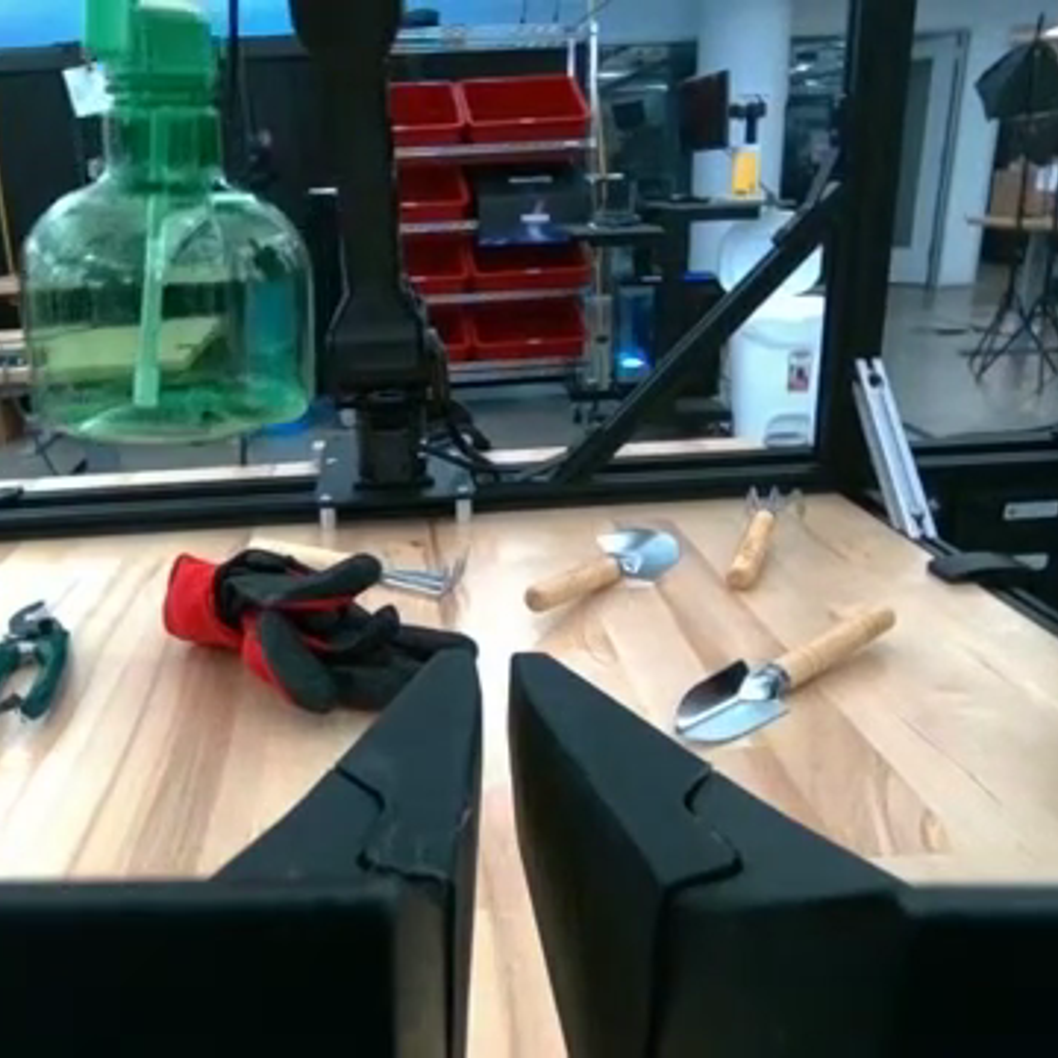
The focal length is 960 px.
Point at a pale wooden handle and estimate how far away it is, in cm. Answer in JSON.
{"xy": [809, 659], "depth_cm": 48.0}
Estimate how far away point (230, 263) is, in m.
0.27
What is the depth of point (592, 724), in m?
0.08
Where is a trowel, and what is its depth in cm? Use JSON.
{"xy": [733, 703], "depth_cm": 45.7}
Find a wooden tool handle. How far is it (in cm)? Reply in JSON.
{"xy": [750, 553], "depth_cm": 61.9}
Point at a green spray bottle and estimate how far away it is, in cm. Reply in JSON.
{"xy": [163, 260], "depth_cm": 26.5}
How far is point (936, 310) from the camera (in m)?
5.39
